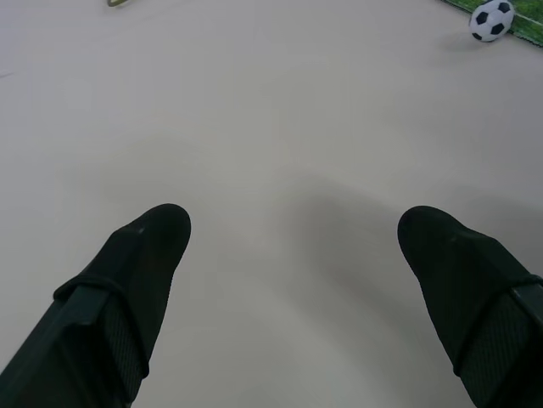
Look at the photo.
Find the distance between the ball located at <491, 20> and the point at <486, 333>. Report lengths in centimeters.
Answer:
19.7 cm.
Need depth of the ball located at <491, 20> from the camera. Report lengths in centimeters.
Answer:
18.8 cm.
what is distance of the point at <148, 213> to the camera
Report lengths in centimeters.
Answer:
8.7 cm.
